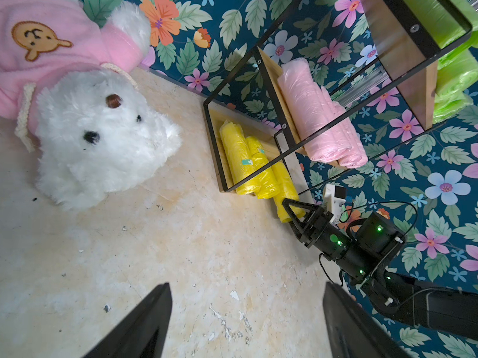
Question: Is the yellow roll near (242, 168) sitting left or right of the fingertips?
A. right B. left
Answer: B.

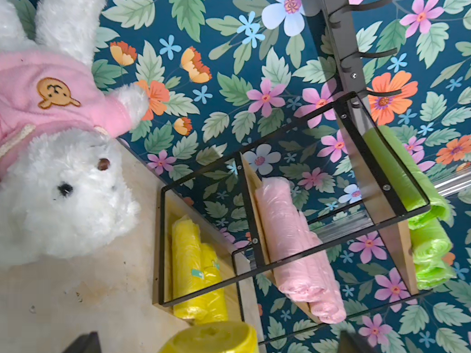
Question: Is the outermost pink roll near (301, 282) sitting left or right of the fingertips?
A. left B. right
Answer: B.

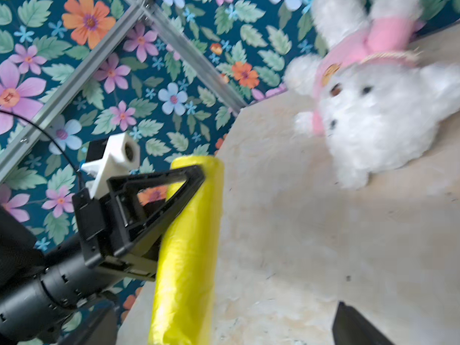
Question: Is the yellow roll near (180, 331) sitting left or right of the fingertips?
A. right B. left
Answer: B.

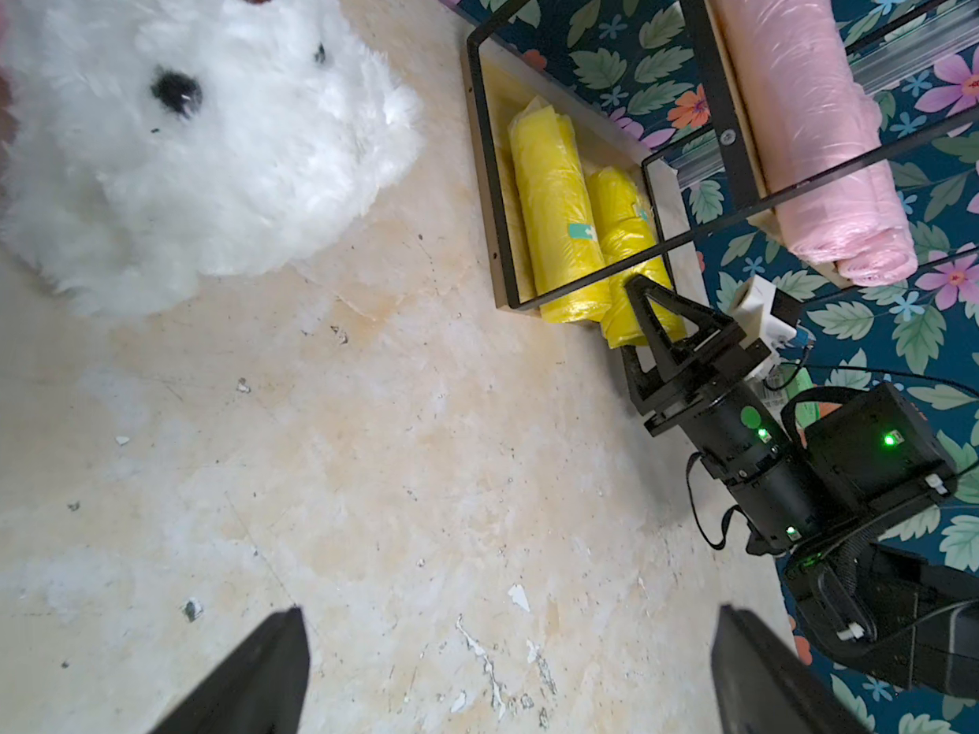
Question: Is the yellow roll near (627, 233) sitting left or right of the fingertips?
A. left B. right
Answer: B.

